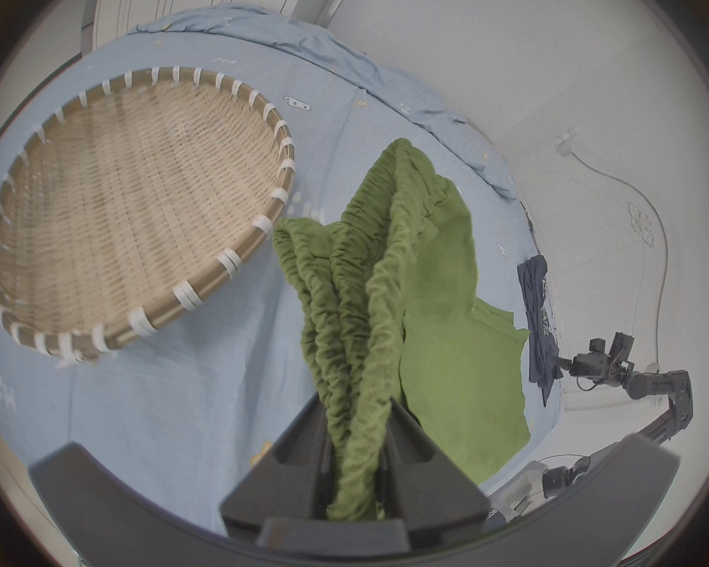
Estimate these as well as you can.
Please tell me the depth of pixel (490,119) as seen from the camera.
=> 112.0 cm
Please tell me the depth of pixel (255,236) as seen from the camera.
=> 10.7 cm
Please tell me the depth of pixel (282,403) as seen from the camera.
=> 14.9 cm
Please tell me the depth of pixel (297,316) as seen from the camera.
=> 17.8 cm
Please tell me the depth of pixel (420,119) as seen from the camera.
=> 49.2 cm
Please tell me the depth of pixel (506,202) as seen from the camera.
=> 73.4 cm
